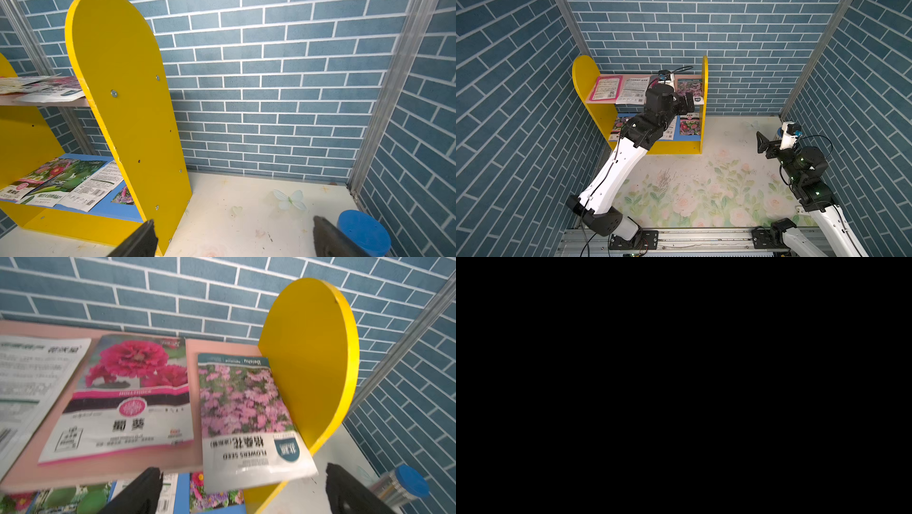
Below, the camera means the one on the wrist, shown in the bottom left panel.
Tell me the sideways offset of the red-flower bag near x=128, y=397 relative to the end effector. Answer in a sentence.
For the fingers to line up with the red-flower bag near x=128, y=397, the hand should shift 12.3 cm to the left.
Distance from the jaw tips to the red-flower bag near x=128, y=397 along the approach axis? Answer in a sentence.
Along the tool axis, the red-flower bag near x=128, y=397 sits beyond the tool tip by 9.3 cm.
